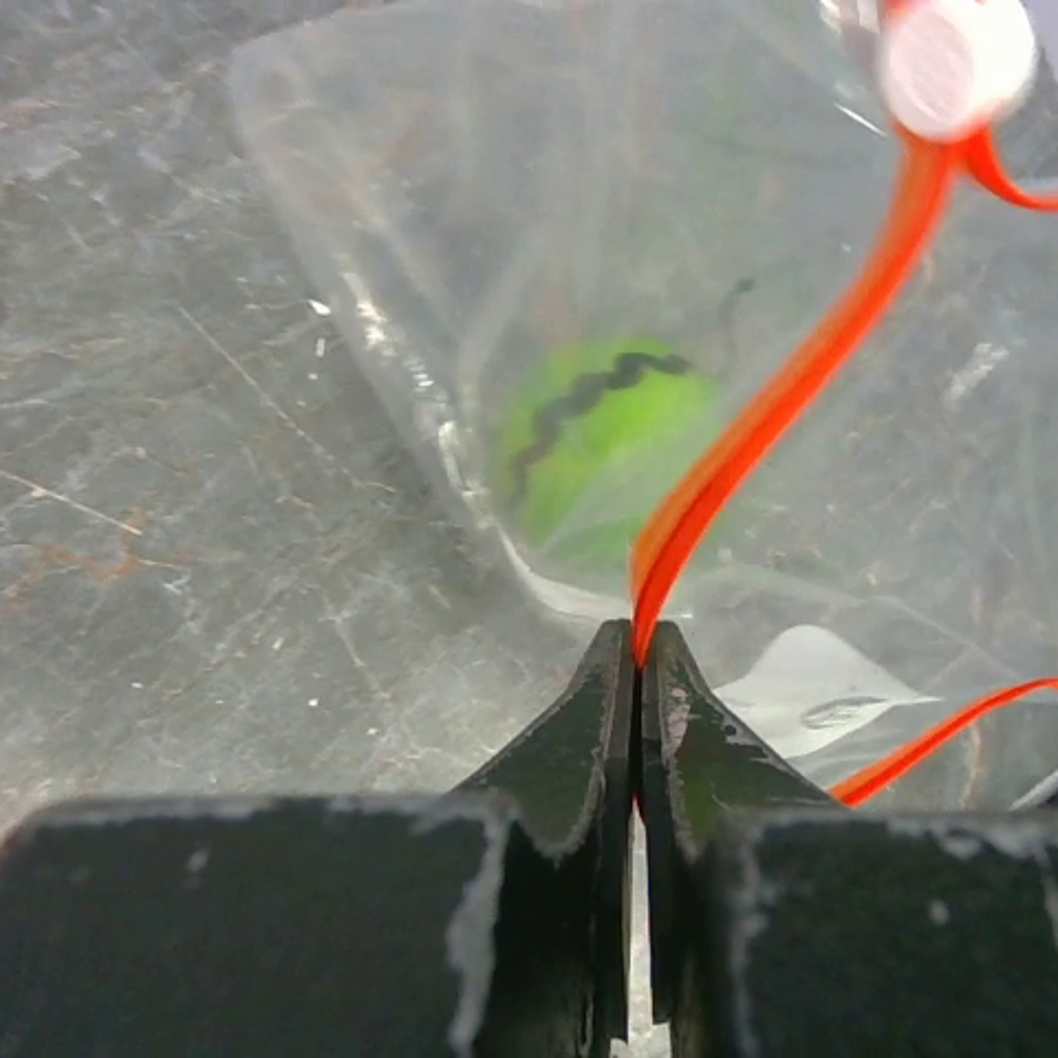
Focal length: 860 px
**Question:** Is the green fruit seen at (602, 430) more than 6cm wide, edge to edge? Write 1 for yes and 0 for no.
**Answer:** 1

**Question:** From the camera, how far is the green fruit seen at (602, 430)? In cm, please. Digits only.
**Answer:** 40.8

